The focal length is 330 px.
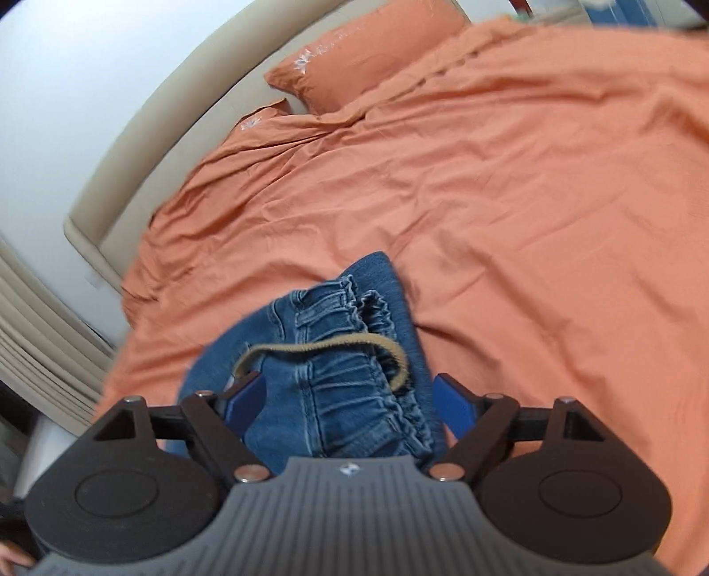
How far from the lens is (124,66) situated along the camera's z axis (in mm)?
863

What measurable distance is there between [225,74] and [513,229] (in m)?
1.21

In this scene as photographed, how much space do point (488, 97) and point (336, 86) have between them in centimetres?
62.0

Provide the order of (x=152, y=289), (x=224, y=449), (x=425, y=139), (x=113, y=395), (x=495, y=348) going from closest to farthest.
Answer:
(x=224, y=449) < (x=495, y=348) < (x=425, y=139) < (x=113, y=395) < (x=152, y=289)

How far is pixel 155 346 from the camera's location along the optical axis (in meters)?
0.63

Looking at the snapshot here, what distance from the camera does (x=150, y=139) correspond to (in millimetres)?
1027

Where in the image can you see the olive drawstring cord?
(338,341)

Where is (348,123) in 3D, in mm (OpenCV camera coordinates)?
(-5, -429, 736)

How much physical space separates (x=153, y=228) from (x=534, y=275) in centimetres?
111.4

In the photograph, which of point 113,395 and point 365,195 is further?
point 113,395

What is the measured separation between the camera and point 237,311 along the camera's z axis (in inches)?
18.63

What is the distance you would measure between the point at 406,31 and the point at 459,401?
1.06 meters

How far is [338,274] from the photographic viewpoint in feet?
1.18

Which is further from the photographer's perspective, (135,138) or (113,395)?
(135,138)

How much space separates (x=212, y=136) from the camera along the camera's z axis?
1.04 metres

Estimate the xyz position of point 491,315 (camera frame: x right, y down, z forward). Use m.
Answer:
(0.093, 0.011, 0.205)

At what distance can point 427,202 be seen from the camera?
0.34 metres

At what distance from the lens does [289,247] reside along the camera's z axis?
0.49 meters
